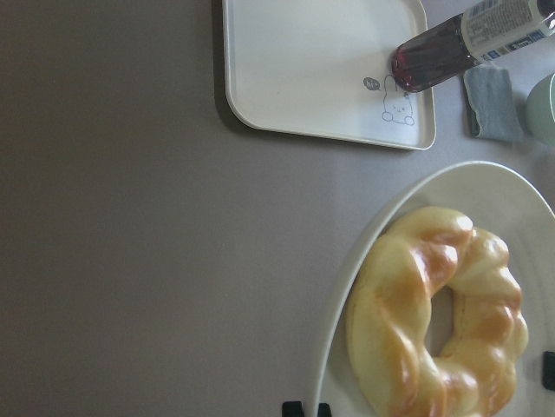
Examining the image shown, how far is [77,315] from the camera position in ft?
0.962

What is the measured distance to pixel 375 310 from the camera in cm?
16.8

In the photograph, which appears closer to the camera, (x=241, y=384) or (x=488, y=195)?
(x=488, y=195)

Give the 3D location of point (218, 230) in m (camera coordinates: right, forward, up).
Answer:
(-0.054, 0.362, -0.018)

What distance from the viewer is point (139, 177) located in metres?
0.329

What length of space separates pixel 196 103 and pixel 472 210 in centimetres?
25.3

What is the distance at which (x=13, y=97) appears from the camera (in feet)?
0.940

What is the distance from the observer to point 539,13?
0.383 metres

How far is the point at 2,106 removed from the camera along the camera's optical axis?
28.2cm

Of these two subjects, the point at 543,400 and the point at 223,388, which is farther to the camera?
the point at 223,388

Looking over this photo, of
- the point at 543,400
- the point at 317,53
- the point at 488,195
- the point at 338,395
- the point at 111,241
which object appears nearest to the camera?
the point at 338,395

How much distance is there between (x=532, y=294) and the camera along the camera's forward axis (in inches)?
8.98

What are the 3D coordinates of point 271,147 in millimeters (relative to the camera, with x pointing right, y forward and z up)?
(-6, 404, 64)

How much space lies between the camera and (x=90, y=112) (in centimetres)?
31.4

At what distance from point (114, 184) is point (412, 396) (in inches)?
10.19

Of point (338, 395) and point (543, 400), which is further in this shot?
point (543, 400)

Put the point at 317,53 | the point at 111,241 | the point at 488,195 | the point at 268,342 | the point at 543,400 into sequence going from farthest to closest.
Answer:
the point at 317,53, the point at 268,342, the point at 111,241, the point at 543,400, the point at 488,195

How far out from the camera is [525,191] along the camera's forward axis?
0.207m

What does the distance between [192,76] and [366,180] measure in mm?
227

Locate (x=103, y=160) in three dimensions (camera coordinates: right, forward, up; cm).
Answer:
(-13.6, 31.5, 3.9)

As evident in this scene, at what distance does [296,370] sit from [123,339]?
168 mm

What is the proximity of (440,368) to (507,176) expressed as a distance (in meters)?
0.099
